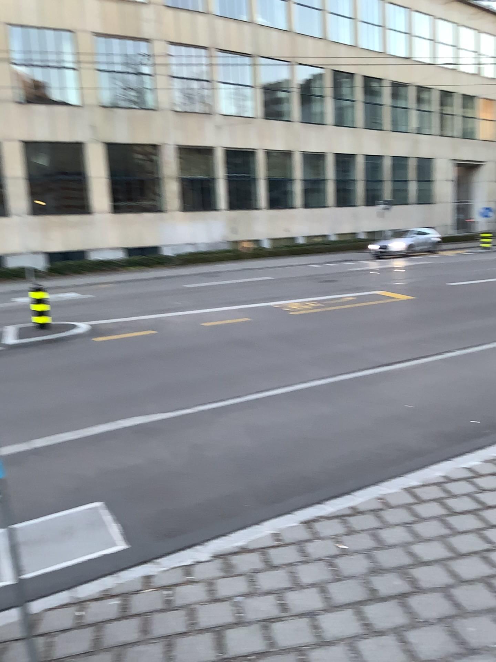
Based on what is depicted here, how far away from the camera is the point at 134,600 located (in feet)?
8.27

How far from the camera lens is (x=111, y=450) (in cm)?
448

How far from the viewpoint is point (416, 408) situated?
15.8 feet

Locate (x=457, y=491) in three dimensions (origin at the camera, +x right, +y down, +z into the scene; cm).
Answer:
(125, 100, 327)

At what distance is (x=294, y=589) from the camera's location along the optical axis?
2.49m

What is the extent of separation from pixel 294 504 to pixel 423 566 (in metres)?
0.91

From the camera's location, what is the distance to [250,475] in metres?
3.77

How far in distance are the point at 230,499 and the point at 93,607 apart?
44.9 inches

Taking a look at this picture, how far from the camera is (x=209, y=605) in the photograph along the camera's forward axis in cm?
243

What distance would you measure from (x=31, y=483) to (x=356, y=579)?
2.46 metres

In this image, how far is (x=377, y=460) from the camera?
12.6 ft

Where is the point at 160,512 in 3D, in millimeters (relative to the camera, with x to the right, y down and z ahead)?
(-530, 1150, 3352)

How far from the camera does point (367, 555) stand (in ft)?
8.87

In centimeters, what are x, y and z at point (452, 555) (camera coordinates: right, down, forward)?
(98, 111, 262)

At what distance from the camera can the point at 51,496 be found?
3680 mm
